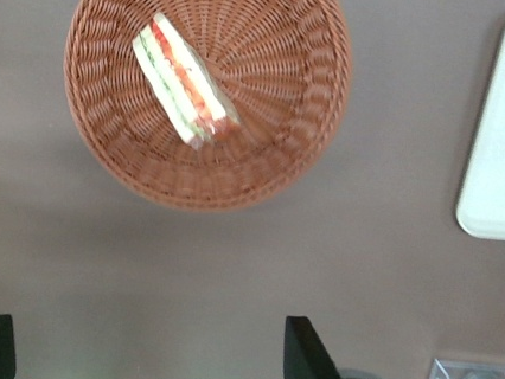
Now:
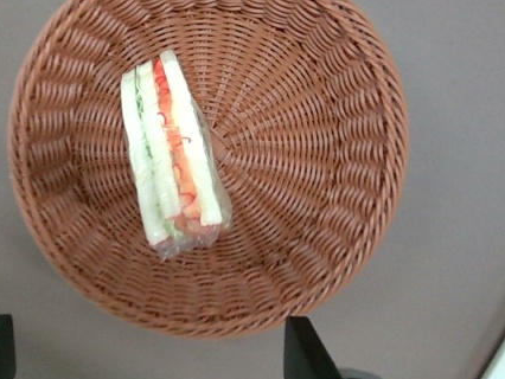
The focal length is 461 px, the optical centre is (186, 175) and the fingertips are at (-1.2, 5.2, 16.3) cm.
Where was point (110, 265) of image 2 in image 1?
[167, 177]
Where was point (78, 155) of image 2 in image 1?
[120, 108]
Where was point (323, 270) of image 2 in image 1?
[313, 132]
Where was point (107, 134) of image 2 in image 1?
[135, 87]
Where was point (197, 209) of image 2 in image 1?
[208, 111]
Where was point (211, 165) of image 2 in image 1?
[210, 81]
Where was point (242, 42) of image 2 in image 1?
out of view
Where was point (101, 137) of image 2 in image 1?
[131, 90]
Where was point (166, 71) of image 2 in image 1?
[161, 28]
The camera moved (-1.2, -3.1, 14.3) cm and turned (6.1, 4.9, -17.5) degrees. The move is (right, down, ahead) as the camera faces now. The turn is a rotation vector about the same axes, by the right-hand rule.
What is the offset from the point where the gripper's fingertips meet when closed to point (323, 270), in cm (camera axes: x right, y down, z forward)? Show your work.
Same point in image 1: (313, 132)
Lens distortion: small
Corrected for the turn = (313, 132) rotated by (-6.1, -4.9, 17.5) degrees = (272, 214)
Parallax in y = 214 - 270 = -56 px
Pixels from centre = 214 - 175 = 39 px
Depth = (focal length × move down - pixels from centre × move ahead) / parallax = (461 × (-3.1) - 39 × 14.3) / (-56) = (-1429.1 - 557.7) / (-56) = -1986.8 / (-56) = 35.5 cm
Right of the camera = (x - centre x) × depth / focal length = (323 - 186) × 35.5 / 461 = 10.5 cm
Down from the camera = (y - centre y) × depth / focal length = (270 - 175) × 35.5 / 461 = 7.3 cm
From the fingertips = (right, down, depth) - fingertips = (10.5, 7.3, 35.5) - (-1.2, 5.2, 16.3) = (11.7, 2.1, 19.2) cm
Would the fingertips close on that exact spot? no
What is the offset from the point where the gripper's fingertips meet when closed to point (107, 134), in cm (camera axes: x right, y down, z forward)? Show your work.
Same point in image 1: (135, 87)
Lens distortion: small, but the shift is too small to rely on once the turn is undone
Depth by eye ≈ 38.0 cm
Right of the camera = (x - centre x) × depth / focal length = (107 - 186) × 38.0 / 461 = -6.5 cm
Down from the camera = (y - centre y) × depth / focal length = (134 - 175) × 38.0 / 461 = -3.4 cm
From the fingertips = (right, down, depth) - fingertips = (-6.5, -3.4, 38.0) - (-1.2, 5.2, 16.3) = (-5.3, -8.6, 21.7) cm
Would the fingertips close on that exact spot? no
